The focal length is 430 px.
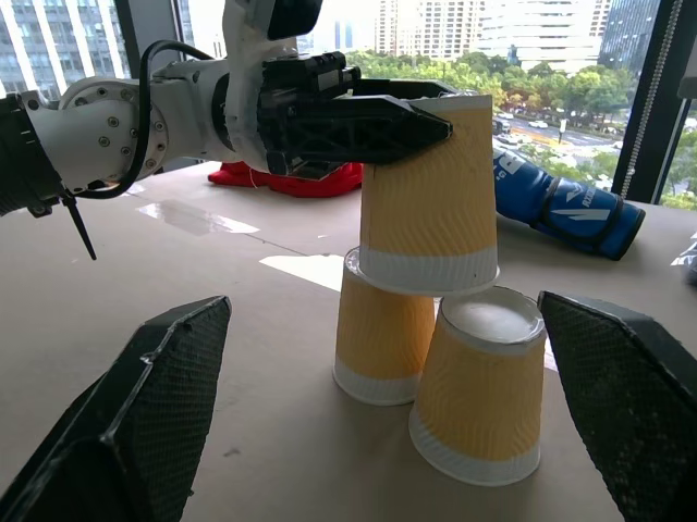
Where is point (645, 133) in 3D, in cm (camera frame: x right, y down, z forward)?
(47.1, -20.3, 66.8)

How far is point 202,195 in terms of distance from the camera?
633 mm

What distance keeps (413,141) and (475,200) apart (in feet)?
0.133

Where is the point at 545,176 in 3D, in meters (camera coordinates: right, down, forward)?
(0.213, -0.091, 0.455)

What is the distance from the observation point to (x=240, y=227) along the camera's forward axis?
1.697 ft

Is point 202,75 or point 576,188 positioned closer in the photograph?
point 202,75

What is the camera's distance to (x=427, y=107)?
18.0 cm

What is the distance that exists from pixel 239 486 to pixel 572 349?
0.191 m

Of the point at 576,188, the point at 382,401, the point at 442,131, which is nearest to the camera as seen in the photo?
the point at 442,131

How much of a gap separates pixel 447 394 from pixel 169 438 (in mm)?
172

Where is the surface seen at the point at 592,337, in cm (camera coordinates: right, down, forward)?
(4.6, 1.4, 8.0)

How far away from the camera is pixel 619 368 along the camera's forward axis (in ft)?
0.237

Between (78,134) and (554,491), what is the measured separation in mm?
306

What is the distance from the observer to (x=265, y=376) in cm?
29.2

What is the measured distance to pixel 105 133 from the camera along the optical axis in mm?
236

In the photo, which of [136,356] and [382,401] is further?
[382,401]

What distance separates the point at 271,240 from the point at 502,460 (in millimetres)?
336

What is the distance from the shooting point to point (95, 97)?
233mm

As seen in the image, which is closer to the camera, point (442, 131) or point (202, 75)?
point (442, 131)

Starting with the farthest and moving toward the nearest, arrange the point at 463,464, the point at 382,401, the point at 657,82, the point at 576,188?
the point at 657,82
the point at 576,188
the point at 382,401
the point at 463,464

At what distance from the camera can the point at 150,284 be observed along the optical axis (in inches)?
15.85

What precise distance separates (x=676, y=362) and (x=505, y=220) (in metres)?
0.468

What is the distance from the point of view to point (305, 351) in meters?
0.313
